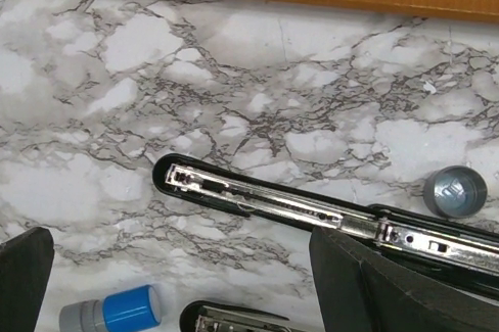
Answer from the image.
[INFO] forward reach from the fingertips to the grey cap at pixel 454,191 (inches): 3
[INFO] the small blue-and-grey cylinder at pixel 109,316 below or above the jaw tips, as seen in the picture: below
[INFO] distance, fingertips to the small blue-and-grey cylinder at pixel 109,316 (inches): 6
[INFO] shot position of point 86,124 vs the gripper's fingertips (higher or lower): higher
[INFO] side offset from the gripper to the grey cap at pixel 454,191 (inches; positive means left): -6
